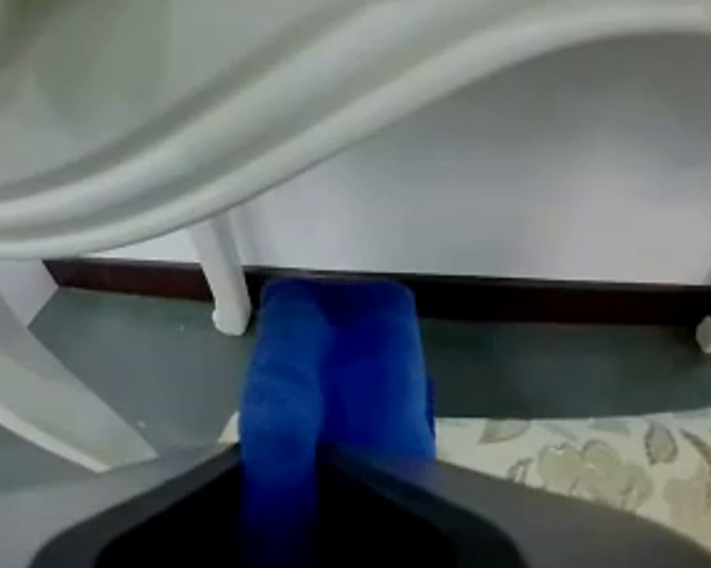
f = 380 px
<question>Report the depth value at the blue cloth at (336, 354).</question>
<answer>0.117 m.</answer>
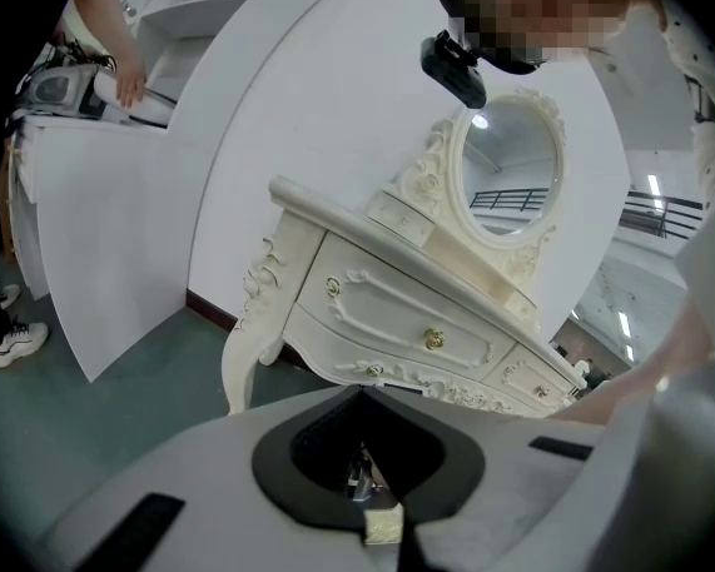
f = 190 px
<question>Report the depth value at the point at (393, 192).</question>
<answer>0.457 m.</answer>
